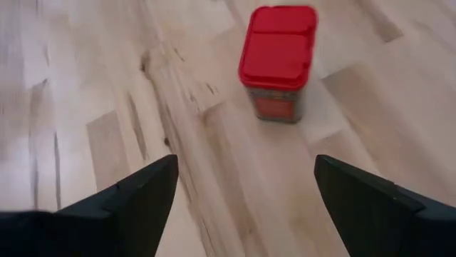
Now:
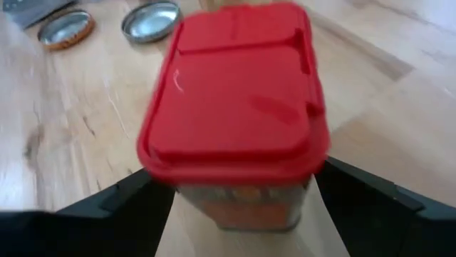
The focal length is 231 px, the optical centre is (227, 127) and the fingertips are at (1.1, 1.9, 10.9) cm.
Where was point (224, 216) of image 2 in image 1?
[265, 107]
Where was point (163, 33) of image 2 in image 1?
out of view
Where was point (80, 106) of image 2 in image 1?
[171, 40]
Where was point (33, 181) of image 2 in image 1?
[151, 86]
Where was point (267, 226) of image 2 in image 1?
[283, 117]
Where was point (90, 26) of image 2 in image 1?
out of view
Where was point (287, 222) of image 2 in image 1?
[293, 116]
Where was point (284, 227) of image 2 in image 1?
[292, 120]
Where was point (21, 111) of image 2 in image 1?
[130, 40]
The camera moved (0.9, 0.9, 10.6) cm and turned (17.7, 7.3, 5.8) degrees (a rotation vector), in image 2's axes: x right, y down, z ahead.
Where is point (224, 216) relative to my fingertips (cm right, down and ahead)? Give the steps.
Match in image 1: (265, 107)
Lens distortion: small
Corrected for the turn = (265, 107) rotated by (-17.7, -7.3, -5.8) degrees = (237, 177)
Parallax in y = 177 - 216 = -39 px
Pixels from centre = 177 - 127 = 50 px
Depth = (focal length * move down - pixels from centre * move ahead) / parallax = (231 * 0.9 - 50 * 10.6) / (-39) = (207.9 - 530) / (-39) = -322.1 / (-39) = 8.3 cm
Right of the camera = (x - centre x) * depth / focal length = (224 - 227) * 8.3 / 231 = -0.1 cm
Down from the camera = (y - centre y) * depth / focal length = (216 - 127) * 8.3 / 231 = 3.2 cm
From the fingertips = (right, down, depth) - fingertips = (-0.1, 3.2, 8.3) - (1.1, 1.9, 10.9) = (-1.2, 1.3, -2.6) cm
Between the fingers? maybe
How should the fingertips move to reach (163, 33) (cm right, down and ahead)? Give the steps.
Match in image 1: out of view, so can't triangulate
Depth ~ 21.5 cm
Right of the camera = (x - centre x) * depth / focal length = (163 - 227) * 21.5 / 231 = -6.0 cm
Down from the camera = (y - centre y) * depth / focal length = (33 - 127) * 21.5 / 231 = -8.7 cm
From the fingertips = (right, down, depth) - fingertips = (-6.0, -8.7, 21.5) - (1.1, 1.9, 10.9) = (-7.1, -10.6, 10.6) cm
Between the fingers? no
